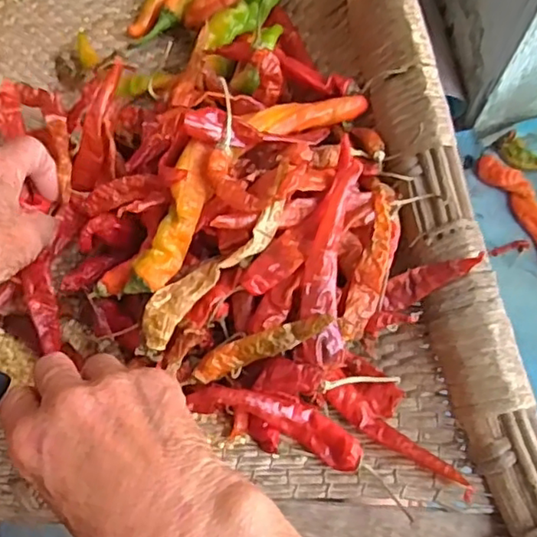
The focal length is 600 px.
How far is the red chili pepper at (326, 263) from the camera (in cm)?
31.8
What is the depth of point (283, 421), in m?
0.331
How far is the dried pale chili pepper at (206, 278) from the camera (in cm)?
32.9
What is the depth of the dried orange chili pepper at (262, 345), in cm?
32.9
